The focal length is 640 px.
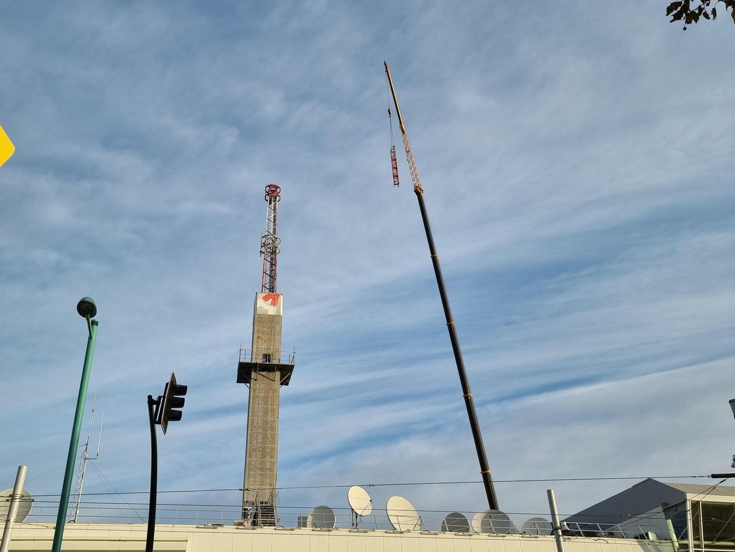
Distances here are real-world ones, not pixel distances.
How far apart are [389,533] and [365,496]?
10.3ft

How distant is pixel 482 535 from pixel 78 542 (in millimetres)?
20397

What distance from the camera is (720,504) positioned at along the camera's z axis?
128ft

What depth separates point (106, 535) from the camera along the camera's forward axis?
97.1 ft

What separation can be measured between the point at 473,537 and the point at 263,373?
25762mm

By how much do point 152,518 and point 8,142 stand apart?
1325 cm

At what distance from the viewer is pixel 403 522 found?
114ft

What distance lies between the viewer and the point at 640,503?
138ft

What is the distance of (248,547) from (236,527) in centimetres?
117

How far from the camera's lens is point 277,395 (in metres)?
54.2

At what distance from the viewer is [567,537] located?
35.7m

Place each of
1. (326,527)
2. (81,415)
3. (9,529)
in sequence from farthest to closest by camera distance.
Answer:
(326,527) > (9,529) > (81,415)

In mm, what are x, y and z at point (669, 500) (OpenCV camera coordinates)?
(18022, 13446, 39476)

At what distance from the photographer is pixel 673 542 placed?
38.3 metres

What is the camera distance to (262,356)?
182ft

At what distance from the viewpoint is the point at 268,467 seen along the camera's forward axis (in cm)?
4977

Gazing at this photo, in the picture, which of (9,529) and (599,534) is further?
(599,534)

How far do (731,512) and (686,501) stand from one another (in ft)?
11.2

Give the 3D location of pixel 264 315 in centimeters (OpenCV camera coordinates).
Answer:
(-949, 367, 5813)

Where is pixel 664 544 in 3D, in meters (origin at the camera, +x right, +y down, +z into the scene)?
(17.28, 15.66, 38.40)

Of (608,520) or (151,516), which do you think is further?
(608,520)

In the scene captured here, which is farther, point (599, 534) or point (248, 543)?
point (599, 534)

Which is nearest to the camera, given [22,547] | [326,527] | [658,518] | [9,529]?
[9,529]
